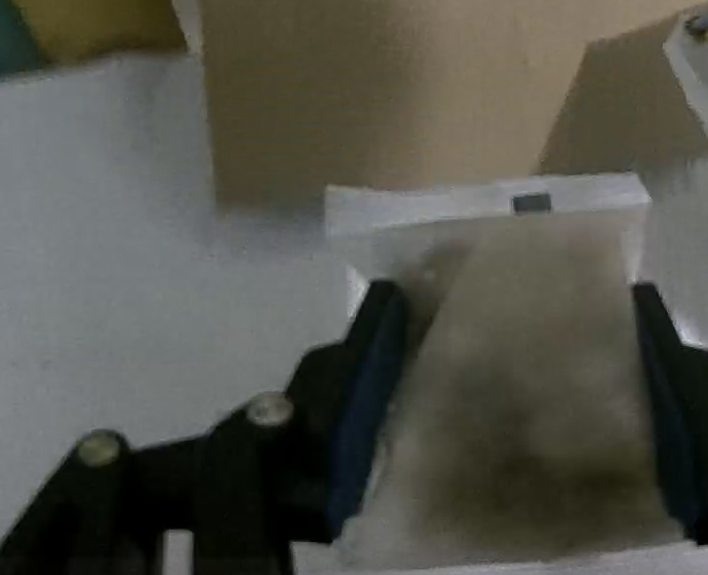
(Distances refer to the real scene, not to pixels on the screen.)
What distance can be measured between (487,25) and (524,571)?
8.21 inches

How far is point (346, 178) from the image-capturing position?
0.250 meters

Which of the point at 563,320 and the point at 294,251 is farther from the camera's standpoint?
the point at 294,251

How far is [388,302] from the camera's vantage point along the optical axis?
115 millimetres

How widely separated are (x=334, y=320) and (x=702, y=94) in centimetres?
17.3

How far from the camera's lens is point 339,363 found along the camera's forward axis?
9.9 centimetres

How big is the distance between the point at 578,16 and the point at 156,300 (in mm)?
219

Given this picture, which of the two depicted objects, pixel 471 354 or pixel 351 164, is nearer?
pixel 471 354

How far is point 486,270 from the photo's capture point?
0.115 m

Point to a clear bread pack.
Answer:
(523, 399)

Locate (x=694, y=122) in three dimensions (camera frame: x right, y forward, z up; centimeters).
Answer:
(17.4, 26.4, 8.1)

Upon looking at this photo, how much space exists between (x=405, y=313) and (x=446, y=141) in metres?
0.148

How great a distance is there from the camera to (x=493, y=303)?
111 mm

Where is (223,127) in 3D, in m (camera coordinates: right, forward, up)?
(-0.053, 0.228, 0.060)

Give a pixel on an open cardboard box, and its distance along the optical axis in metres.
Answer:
(415,38), 0.217 metres

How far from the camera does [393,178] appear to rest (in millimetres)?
255

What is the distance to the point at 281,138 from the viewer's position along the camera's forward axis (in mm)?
235

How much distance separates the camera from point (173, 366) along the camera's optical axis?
235 mm

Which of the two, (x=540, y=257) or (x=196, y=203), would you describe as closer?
(x=540, y=257)
